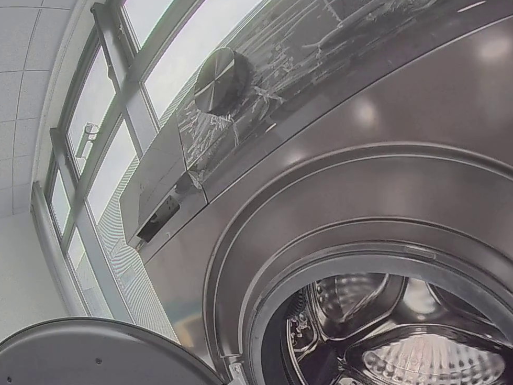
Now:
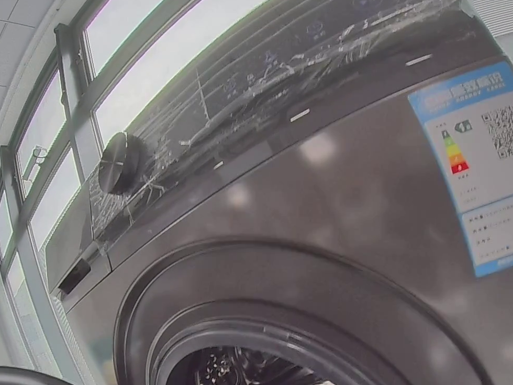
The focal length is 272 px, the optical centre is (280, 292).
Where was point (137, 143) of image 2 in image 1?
[241, 60]
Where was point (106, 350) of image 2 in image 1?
[193, 297]
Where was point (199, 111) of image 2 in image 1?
[325, 15]
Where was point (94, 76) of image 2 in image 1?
[139, 48]
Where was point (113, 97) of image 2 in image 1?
[160, 68]
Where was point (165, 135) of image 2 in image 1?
[281, 43]
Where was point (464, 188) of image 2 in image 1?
out of view
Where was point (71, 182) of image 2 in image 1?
[126, 153]
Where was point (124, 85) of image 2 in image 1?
[172, 52]
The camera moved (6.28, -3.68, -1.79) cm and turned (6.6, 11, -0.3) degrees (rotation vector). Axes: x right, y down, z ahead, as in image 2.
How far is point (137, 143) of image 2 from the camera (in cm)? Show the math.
In image 1: (241, 60)
Lens distortion: too large to triangulate
Depth by eye ≈ 20.8 cm
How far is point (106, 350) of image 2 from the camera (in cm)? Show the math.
In image 1: (193, 297)
Lens distortion: too large to triangulate
Depth by eye ≈ 33.6 cm
